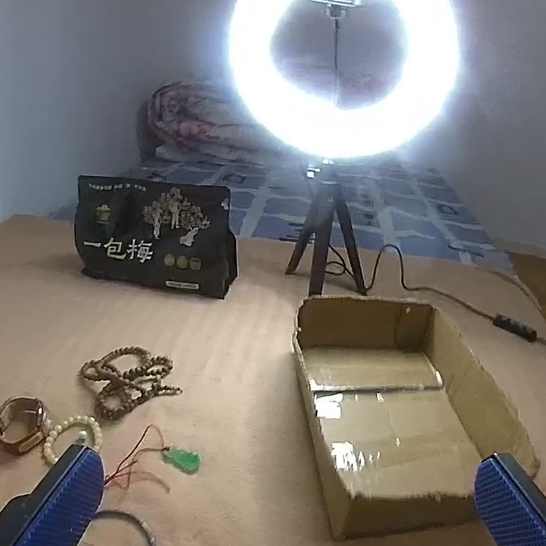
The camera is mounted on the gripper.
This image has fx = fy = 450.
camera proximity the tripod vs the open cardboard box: the open cardboard box
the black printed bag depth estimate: 59.6 cm
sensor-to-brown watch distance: 37.2 cm
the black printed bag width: 14.9 cm
